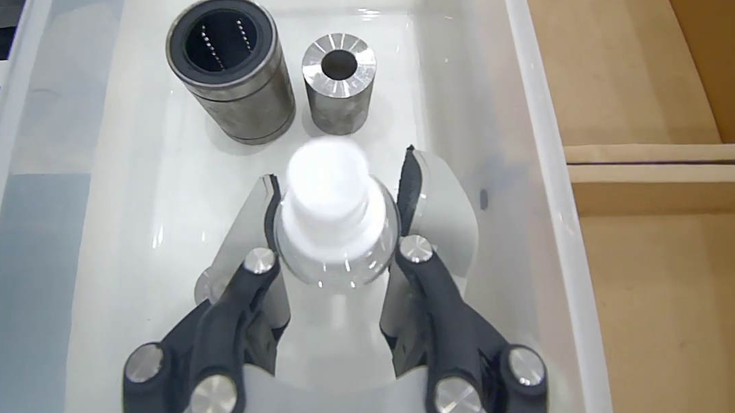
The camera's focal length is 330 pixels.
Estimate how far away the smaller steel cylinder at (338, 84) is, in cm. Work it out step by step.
Physical span ≈ 3.4 cm
Edges: (305, 84), (373, 84)
Span in the image = 373 − 305 = 68 px
Depth = focal length × physical span / span in the image = 330 × 3.4 / 68 = 16.5 cm
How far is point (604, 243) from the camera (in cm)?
19.3
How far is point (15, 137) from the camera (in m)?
0.107
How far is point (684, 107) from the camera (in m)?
0.219
